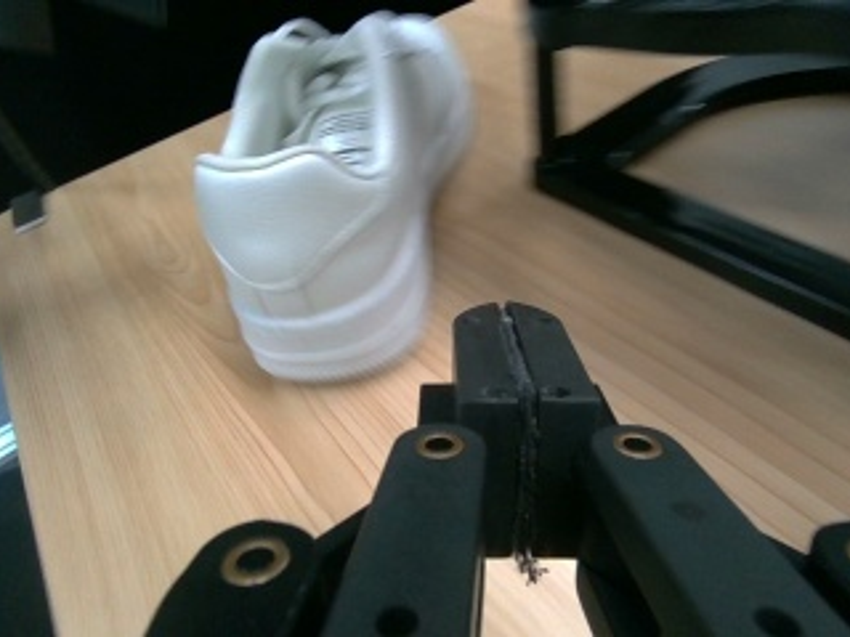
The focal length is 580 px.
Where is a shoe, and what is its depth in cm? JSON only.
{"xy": [320, 179], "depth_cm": 19.1}
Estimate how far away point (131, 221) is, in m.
0.367
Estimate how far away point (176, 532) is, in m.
0.208
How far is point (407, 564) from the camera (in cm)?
5.1
